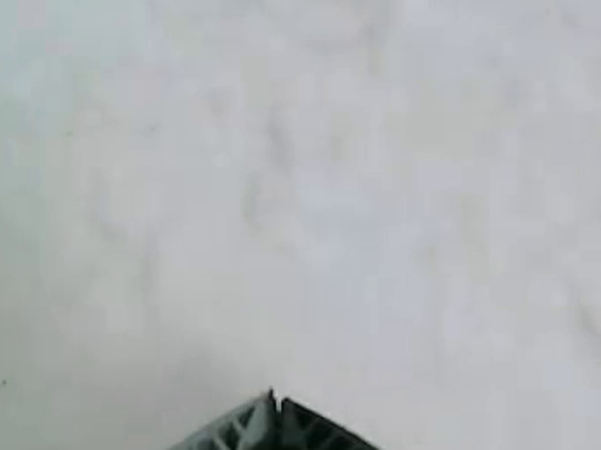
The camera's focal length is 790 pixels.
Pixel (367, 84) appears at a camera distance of 5.8 in.
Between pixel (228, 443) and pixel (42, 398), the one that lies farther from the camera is pixel (42, 398).
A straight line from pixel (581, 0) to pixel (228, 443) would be 3.9 in long.
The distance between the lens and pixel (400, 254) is 5.4 in.
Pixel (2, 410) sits 5.6 in from the camera.
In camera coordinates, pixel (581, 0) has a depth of 5.6 in.
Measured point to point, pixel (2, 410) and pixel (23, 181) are 1.7 in apart.
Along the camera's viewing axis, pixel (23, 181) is 6.0 in out.
